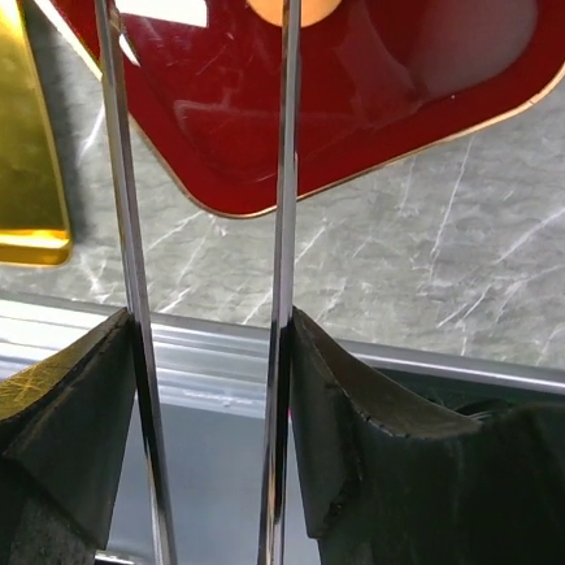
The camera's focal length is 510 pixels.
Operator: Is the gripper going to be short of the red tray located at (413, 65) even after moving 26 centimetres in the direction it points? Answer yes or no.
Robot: No
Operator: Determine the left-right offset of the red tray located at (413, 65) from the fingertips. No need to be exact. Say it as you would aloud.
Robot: Eight centimetres to the right
